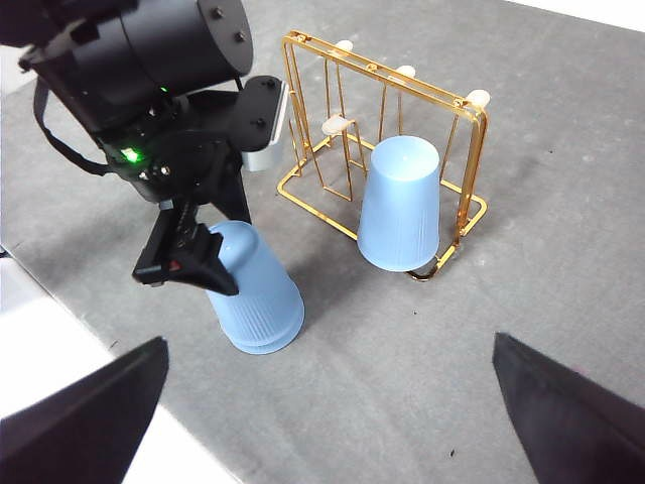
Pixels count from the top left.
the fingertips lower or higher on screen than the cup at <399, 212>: lower
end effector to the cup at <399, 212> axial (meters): 0.256
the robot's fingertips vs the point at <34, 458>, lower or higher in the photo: higher
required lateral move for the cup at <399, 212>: right
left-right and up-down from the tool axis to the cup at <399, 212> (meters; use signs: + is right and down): [0.057, 0.042]
